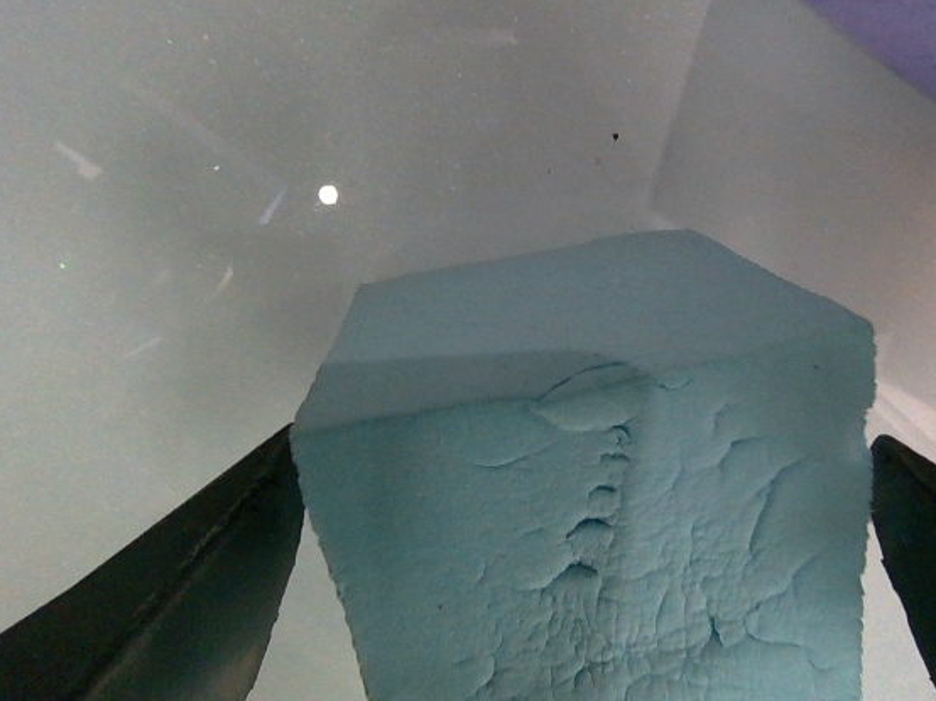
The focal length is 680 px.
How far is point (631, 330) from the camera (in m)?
0.081
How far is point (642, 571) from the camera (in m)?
0.075
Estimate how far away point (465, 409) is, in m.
0.070
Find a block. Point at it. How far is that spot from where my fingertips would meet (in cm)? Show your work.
Where the fingertips would meet: pixel (584, 455), depth ≈ 10.0 cm
Block: pixel (585, 465), depth ≈ 7.2 cm
Forward = object depth - fingertip depth = 7.2 - 10.0 = -2.8 cm
Right of the fingertips ≈ -0.2 cm
Down from the fingertips ≈ -0.5 cm
Total distance = √(forward² + right² + down²) = √((-2.8)² + (-0.2)² + (-0.5)²) = 2.9 cm
